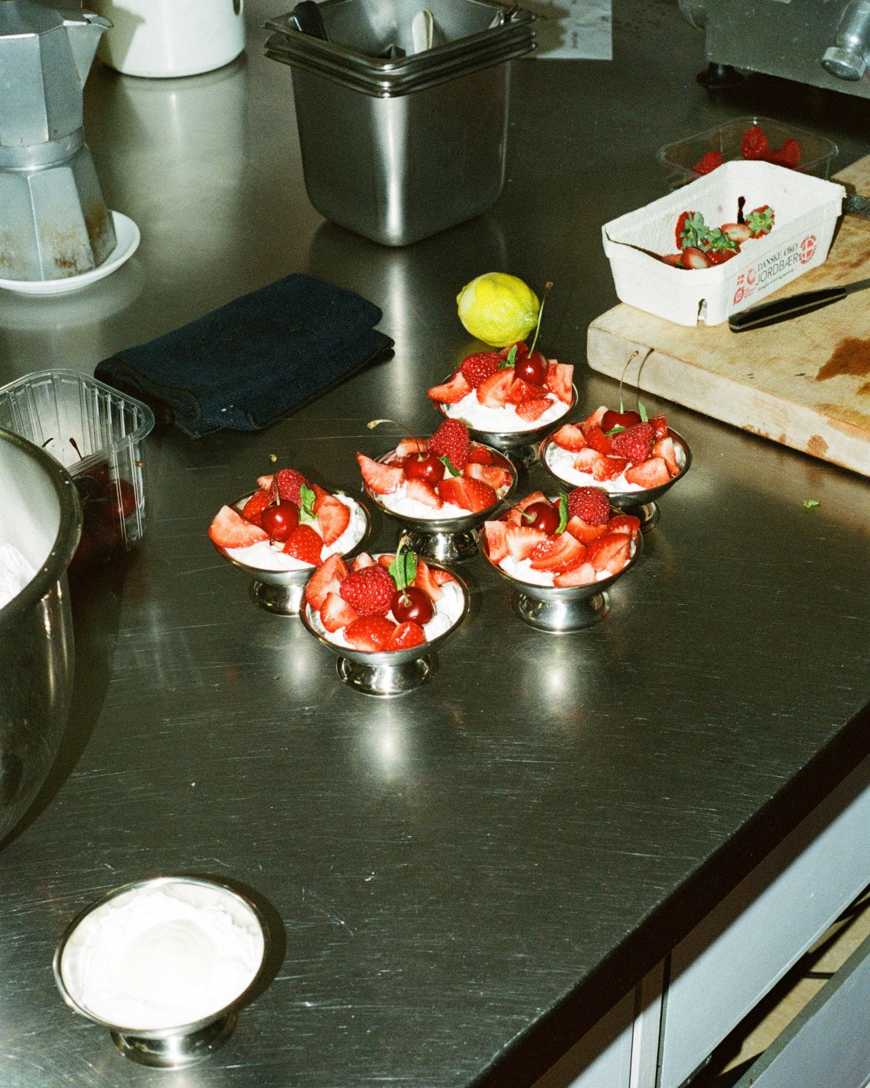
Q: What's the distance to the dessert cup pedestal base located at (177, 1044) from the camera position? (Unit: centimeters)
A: 89.2cm
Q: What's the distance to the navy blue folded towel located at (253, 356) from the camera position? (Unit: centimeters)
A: 129.9cm
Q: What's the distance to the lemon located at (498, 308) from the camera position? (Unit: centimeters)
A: 133.1cm
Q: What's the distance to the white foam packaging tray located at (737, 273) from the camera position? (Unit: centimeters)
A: 129.3cm
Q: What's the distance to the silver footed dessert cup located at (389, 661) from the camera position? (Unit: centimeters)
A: 103.7cm
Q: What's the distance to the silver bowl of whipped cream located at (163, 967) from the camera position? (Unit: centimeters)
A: 89.5cm
